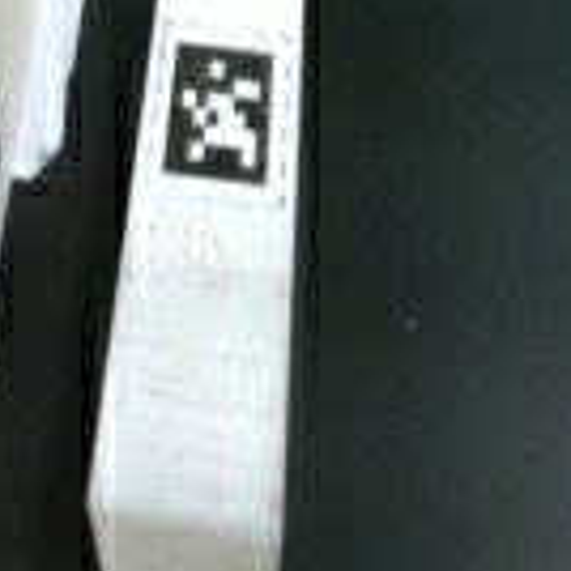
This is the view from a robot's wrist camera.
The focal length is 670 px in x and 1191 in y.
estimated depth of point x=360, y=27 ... 18.5 cm
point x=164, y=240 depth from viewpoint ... 11.9 cm
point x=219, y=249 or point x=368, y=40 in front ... point x=219, y=249
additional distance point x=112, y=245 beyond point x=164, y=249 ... 3.7 cm
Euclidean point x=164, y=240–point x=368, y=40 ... 8.3 cm
